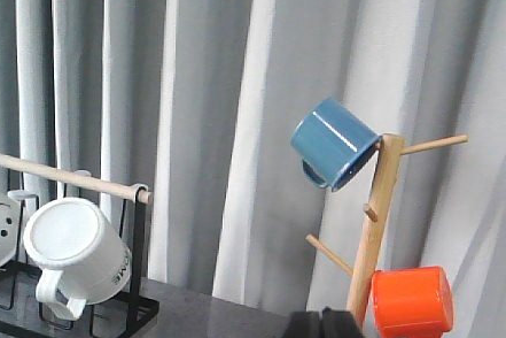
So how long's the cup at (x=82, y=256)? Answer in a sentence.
In the real world, the longest dimension of the cup at (x=82, y=256) is about 11.4 centimeters.

